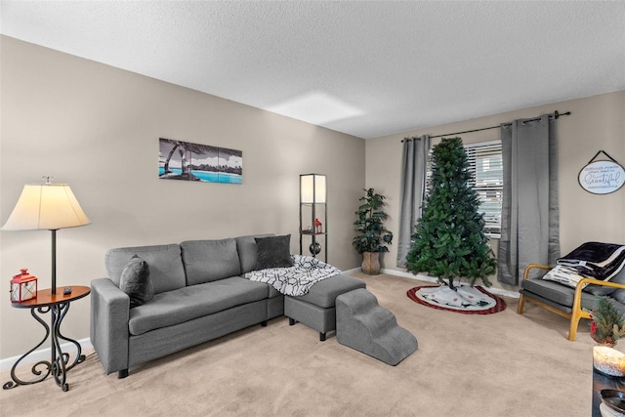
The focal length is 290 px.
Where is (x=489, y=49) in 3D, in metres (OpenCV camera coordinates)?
(1.55, -1.39, 2.57)

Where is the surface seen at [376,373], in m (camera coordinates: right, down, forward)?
(0.49, 1.26, 2.25)

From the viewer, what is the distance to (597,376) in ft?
4.59

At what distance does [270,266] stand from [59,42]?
112 inches

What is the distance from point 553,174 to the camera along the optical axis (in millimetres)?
3896

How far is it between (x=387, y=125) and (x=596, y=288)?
338 centimetres

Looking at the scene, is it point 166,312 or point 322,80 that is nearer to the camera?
point 166,312

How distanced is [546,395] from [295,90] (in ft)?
11.6

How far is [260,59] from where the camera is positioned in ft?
9.00

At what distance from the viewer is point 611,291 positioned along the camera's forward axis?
9.74ft

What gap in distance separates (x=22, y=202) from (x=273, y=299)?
221cm

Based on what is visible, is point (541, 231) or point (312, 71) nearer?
point (312, 71)

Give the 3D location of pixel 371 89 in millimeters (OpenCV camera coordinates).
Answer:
(691, -1393, 3445)

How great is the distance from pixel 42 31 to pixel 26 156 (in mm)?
998

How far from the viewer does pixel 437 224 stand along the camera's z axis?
158 inches

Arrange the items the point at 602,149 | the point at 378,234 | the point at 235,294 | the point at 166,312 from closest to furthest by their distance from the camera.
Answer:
1. the point at 166,312
2. the point at 235,294
3. the point at 602,149
4. the point at 378,234

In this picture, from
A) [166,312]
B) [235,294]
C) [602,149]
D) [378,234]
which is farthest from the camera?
[378,234]

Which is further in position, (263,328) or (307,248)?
(307,248)

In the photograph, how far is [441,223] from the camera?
399cm

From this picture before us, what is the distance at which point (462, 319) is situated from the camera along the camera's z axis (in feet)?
11.0

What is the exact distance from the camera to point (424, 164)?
507cm

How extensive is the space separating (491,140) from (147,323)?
492 cm

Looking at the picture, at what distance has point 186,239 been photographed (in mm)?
3408
